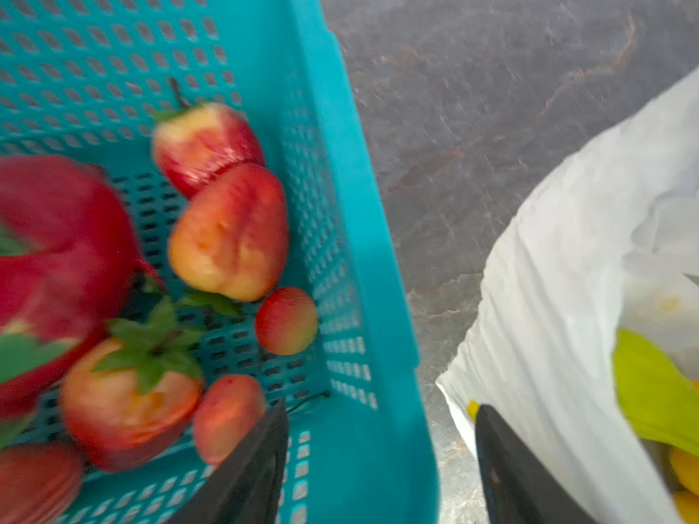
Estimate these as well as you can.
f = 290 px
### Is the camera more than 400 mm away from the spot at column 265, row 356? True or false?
false

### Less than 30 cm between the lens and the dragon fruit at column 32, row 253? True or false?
true

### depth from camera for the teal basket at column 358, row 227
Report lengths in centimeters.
about 11.5 cm

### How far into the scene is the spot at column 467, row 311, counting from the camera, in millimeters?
about 218 mm

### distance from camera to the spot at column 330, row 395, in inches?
about 7.6 in

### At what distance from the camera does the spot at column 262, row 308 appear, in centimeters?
about 18.4 cm

